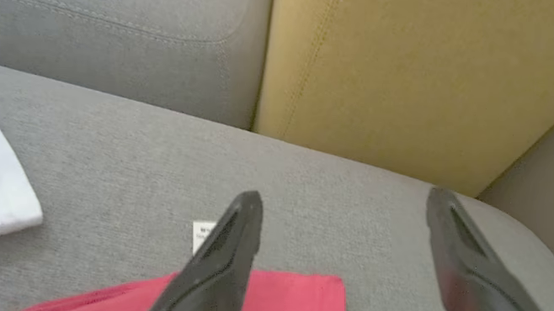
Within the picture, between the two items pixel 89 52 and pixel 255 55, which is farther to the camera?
pixel 255 55

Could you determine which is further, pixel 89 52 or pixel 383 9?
pixel 89 52

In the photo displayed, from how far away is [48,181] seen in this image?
0.793 feet

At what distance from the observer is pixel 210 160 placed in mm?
292

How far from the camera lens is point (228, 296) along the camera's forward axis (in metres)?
0.09

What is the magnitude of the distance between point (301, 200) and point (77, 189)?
0.13 meters

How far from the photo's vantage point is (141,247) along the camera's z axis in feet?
0.74

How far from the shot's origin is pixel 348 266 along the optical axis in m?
0.26

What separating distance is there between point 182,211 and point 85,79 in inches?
9.81

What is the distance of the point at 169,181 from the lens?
266 mm

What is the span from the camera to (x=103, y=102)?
0.32 metres

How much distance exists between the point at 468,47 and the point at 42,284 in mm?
341

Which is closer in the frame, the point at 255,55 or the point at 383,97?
the point at 383,97

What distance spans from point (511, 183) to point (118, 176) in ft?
1.44

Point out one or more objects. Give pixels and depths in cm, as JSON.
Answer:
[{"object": "yellow backrest", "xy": [473, 1], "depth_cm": 31.2}]

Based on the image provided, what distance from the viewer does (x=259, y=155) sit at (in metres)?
0.32

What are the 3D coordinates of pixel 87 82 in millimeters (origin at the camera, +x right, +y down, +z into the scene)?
(-182, -71, 437)

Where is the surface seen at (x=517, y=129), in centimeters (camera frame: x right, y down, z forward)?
(25.4, -2.9, 40.9)
